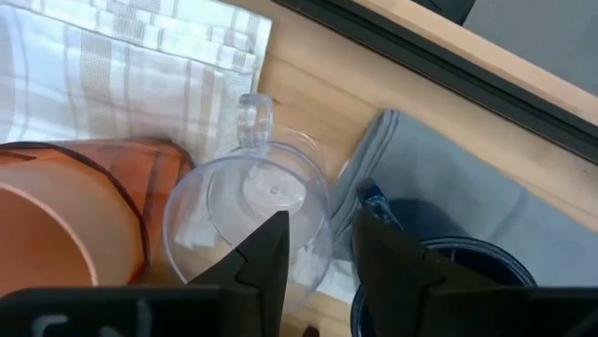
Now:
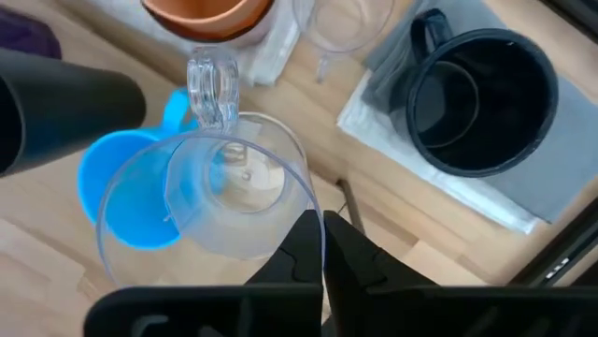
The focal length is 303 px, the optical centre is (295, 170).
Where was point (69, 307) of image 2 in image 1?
out of view
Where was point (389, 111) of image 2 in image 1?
[351, 261]
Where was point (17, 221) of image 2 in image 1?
out of view
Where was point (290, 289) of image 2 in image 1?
on the gripper
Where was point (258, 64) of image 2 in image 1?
[190, 232]
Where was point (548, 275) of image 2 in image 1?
out of view
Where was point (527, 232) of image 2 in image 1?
out of view
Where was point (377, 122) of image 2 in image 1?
[339, 272]
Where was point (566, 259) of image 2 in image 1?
out of view
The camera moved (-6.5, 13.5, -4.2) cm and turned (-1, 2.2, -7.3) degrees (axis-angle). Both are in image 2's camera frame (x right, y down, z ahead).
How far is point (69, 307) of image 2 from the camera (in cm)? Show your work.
Same point in image 1: out of view, so can't triangulate
Estimated depth: about 40.4 cm
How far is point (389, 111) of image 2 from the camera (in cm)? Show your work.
Same point in image 1: (351, 261)
Lens distortion: small
With the camera's turn undone = (351, 261) rotated by (1, -2.2, 7.3) degrees = (327, 260)
Disparity in y = 260 - 111 = 149 px
Pixels from centre = 260 - 170 = 90 px
Depth = (focal length * move down - pixels from centre * move ahead) / disparity = (303 * 13.5 - 90 * (-4.2)) / 149 = (4090.5 - (-378)) / 149 = 4468.5 / 149 = 30.0 cm
